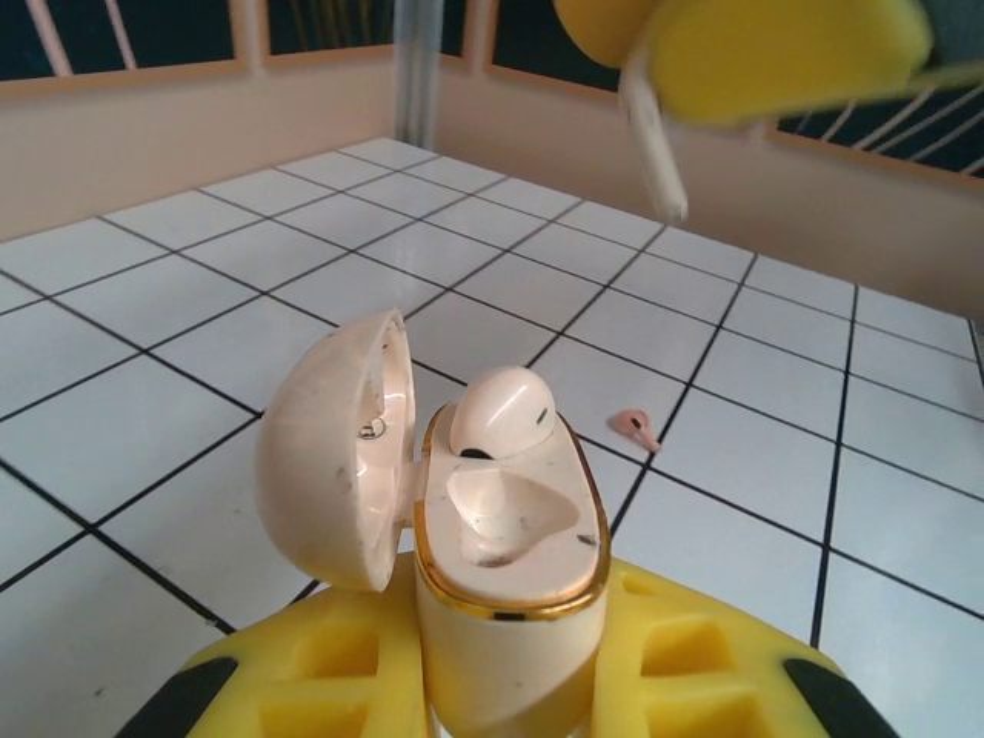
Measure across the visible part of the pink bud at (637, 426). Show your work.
Actual size ≈ 2.9 cm
Endpoints: (615, 413), (657, 438)
Size in the image = √((657 − 615)² + (438 − 413)²) = 49 px
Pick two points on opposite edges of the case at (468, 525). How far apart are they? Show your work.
Actual size ≈ 4.7 cm
Endpoints: (308, 354), (592, 658)
Size in the image = √((592 − 308)² + (658 − 354)²) = 416 px
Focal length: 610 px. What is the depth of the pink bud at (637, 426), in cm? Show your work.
Distance from the camera = focal length × actual size / size in the image = 610 × 2.9 / 49 = 36.1 cm
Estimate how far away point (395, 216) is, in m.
0.601
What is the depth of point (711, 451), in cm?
36.9
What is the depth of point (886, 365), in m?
0.483
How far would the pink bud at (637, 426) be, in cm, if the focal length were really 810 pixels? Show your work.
Distance from the camera = focal length × actual size / size in the image = 810 × 2.9 / 49 = 47.9 cm
